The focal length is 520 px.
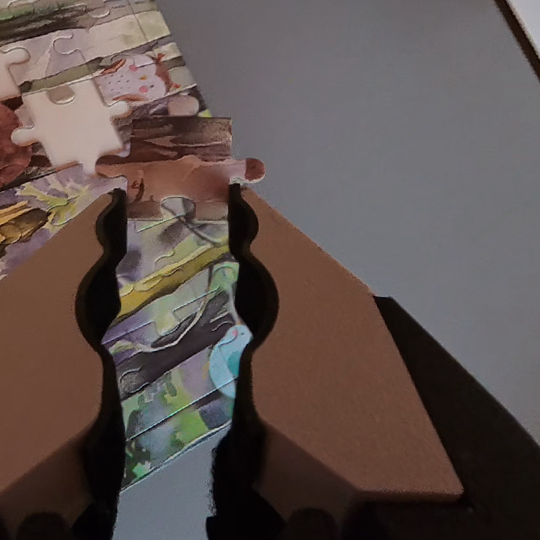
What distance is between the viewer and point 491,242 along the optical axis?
295mm

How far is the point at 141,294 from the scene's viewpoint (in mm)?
196

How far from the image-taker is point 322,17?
0.906 ft

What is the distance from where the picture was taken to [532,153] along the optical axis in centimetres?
32.9

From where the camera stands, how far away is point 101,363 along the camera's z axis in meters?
0.08

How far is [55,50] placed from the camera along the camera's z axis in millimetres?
200

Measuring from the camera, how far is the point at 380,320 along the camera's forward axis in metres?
0.09

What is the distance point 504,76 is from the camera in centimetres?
33.5
